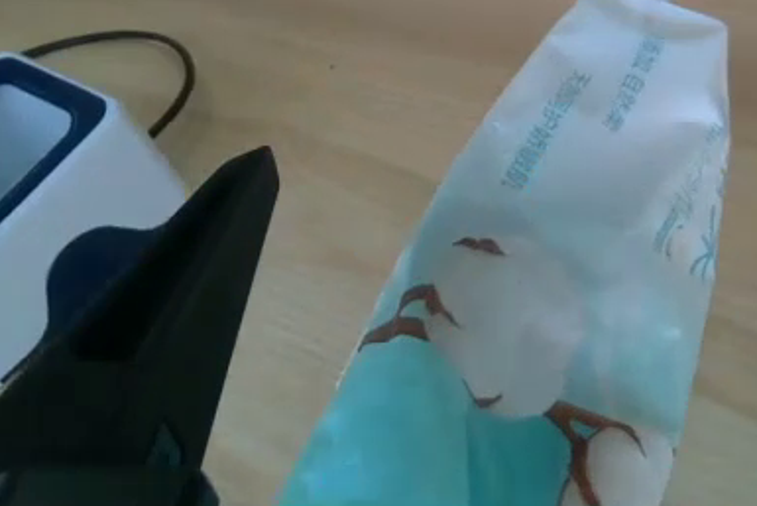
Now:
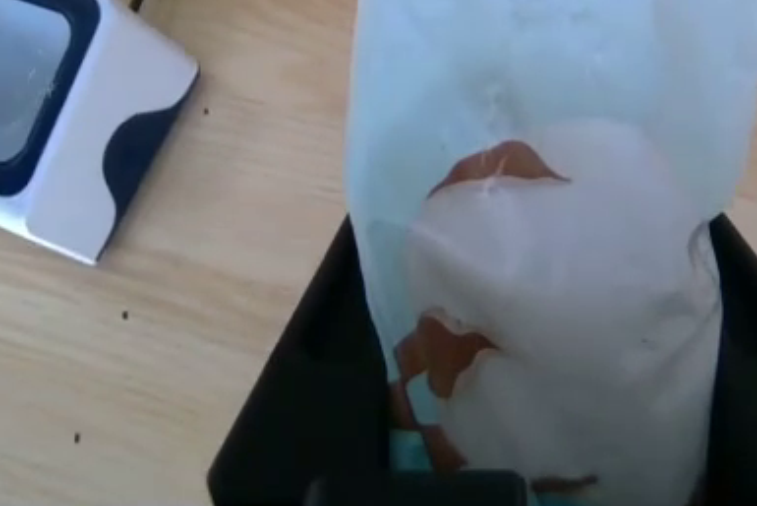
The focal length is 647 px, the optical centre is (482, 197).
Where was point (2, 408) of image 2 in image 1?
out of view
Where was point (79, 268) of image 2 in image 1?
out of view
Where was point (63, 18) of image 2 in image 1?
[68, 116]
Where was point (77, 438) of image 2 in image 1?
out of view
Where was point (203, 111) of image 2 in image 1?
hidden
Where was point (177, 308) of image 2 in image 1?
hidden
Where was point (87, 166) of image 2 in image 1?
[29, 269]
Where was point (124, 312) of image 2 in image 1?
hidden
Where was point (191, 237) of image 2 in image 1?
hidden
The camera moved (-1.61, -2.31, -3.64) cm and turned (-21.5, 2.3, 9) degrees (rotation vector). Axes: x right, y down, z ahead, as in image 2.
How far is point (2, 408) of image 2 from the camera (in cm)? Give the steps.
In image 1: out of view, so can't triangulate
Estimated depth ≈ 29.8 cm
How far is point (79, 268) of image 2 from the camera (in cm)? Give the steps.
In image 1: out of view, so can't triangulate
Estimated depth ≈ 31.1 cm
